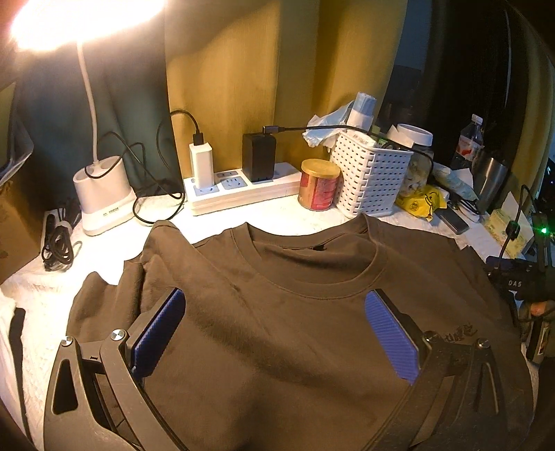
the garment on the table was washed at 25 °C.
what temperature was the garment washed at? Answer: 25 °C
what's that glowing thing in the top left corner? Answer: it's the lit head of a white desk lamp.
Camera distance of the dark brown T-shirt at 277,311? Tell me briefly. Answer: About 183 mm.
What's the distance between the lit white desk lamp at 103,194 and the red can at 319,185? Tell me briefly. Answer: Around 324 mm.
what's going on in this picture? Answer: a dark brown shirt is spread out on a white-covered table in front of two robot grippers, with a lit lamp, a power strip and assorted clutter behind it.
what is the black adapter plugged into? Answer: it's plugged into the white power strip.
